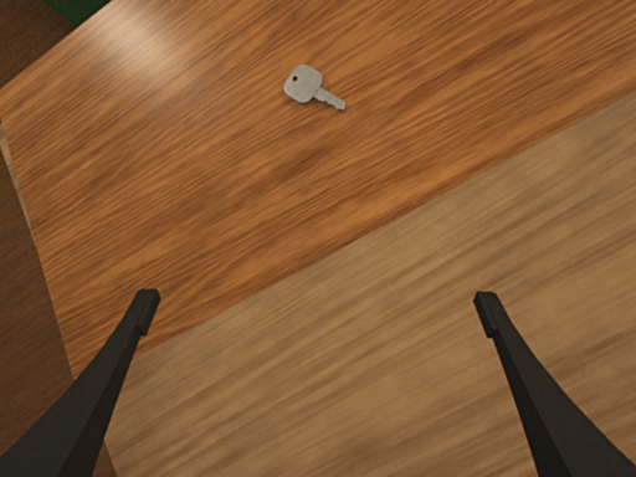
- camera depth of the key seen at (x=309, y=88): 26.8 centimeters
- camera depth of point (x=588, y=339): 20.6 centimeters
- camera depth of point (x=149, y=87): 31.4 centimeters
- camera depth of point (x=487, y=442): 21.4 centimeters
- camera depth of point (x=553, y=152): 22.2 centimeters
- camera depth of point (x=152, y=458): 27.3 centimeters
